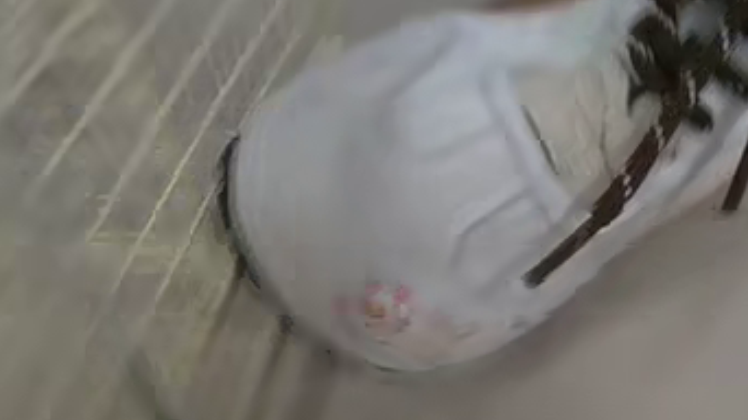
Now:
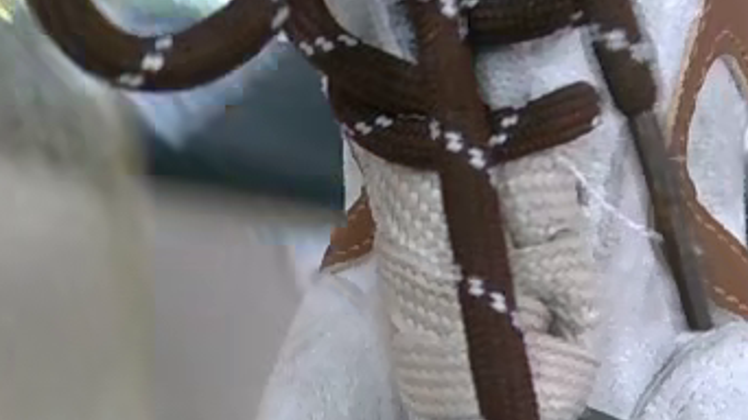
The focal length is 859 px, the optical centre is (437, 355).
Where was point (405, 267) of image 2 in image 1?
moved
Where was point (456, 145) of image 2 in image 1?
moved
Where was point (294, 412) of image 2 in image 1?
moved
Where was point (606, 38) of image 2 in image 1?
moved
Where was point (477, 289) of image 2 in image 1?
moved
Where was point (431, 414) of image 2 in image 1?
moved
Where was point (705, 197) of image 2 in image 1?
moved
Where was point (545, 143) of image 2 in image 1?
moved
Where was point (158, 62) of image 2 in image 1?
moved
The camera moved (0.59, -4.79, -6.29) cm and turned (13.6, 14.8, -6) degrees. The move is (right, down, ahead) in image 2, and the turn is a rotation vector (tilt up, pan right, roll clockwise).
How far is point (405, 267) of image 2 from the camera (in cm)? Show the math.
In image 1: it moved, so can't triangulate
Estimated depth: about 8.7 cm
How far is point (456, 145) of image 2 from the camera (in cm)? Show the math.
In image 1: it moved, so can't triangulate
Estimated depth: about 7.7 cm
